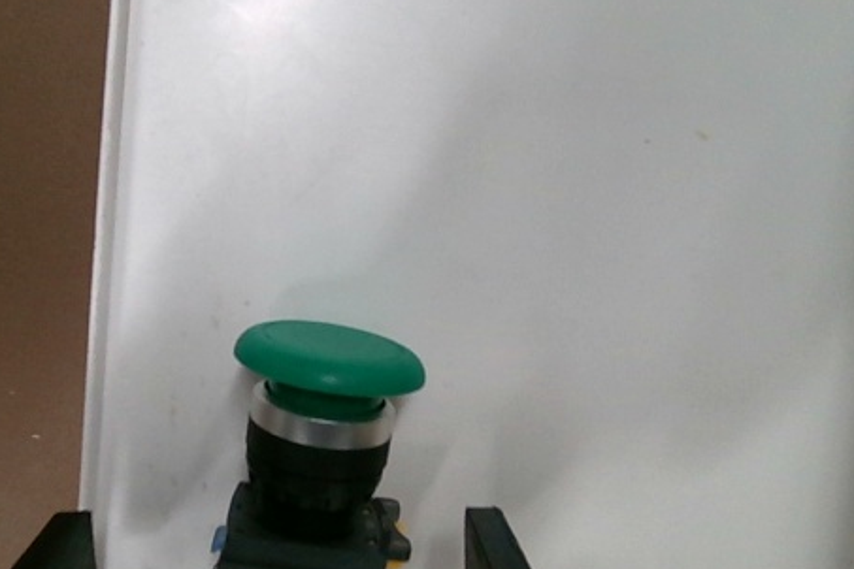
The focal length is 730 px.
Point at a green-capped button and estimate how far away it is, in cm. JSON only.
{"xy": [336, 373], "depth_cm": 13.5}
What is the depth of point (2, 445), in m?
0.255
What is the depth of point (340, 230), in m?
0.166
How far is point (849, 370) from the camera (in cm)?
17.1
